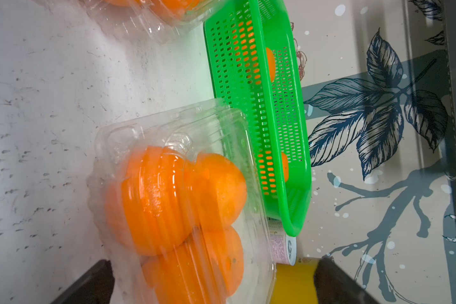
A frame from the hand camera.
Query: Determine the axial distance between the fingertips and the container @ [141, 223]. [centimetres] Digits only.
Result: 4.0
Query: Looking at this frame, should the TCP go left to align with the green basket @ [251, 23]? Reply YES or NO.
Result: NO
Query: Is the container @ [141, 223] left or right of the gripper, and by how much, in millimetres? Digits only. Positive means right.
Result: -48
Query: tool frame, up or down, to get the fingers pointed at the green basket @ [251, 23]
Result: up
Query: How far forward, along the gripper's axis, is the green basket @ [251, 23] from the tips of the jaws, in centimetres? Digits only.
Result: 25.0
